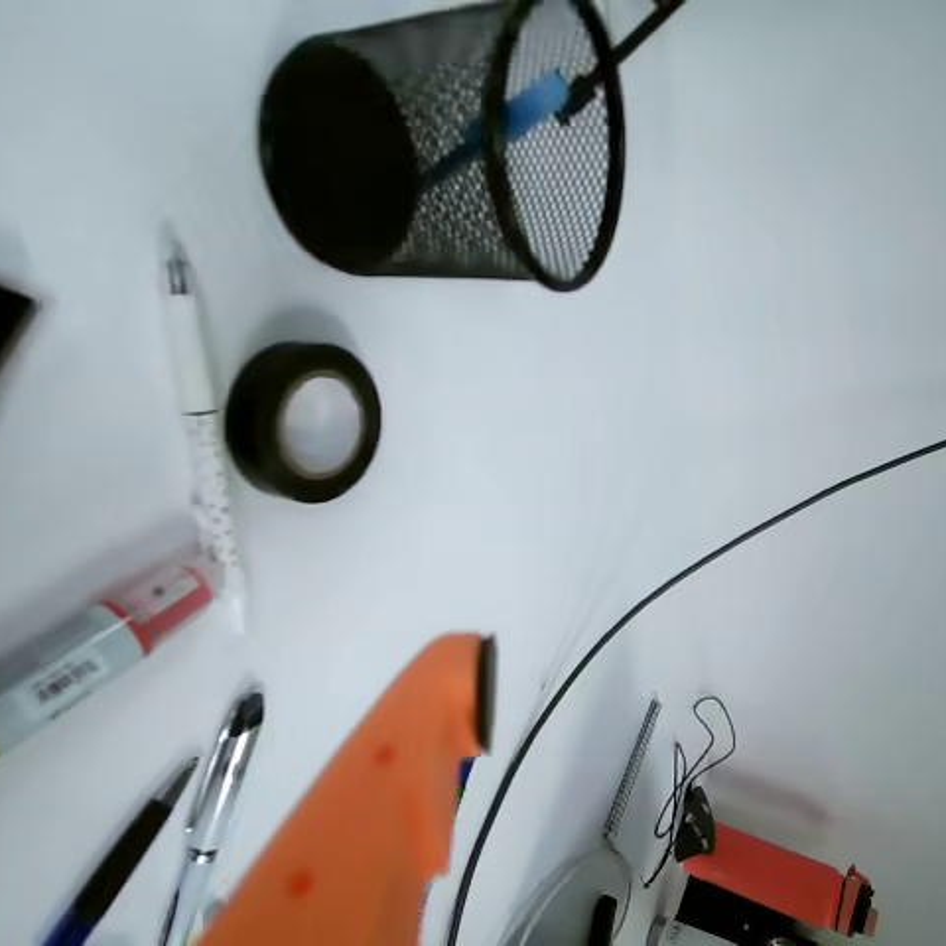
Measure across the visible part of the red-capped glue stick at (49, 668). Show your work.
Real size: about 2.2 cm
Endpoints: (32, 642), (74, 704)
Size in pixels = sqrt((74 - 32)^2 + (704 - 642)^2) = 75 px
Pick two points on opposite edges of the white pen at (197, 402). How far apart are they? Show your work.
Real size: about 12.5 cm
Endpoints: (174, 241), (227, 599)
Size in pixels = sqrt((227 - 174)^2 + (599 - 241)^2) = 362 px
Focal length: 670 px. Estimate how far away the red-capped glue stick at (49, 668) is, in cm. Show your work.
Depth = focal length * real size / size in pixels = 670 * 2.2 / 75 = 19.7 cm
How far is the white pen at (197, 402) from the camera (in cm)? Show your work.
Depth = focal length * real size / size in pixels = 670 * 12.5 / 362 = 23.1 cm
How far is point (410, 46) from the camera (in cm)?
20.7
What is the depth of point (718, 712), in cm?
96.0
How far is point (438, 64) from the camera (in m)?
0.199
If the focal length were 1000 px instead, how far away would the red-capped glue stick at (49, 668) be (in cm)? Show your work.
Depth = focal length * real size / size in pixels = 1000 * 2.2 / 75 = 29.3 cm
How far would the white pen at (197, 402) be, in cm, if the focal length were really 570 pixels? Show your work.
Depth = focal length * real size / size in pixels = 570 * 12.5 / 362 = 19.7 cm
